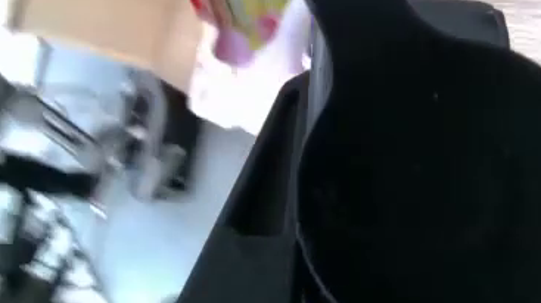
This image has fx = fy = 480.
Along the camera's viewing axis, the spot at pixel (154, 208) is 255 cm out.
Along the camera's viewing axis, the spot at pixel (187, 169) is 233 cm out.
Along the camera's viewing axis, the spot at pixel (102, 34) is 100 cm out.
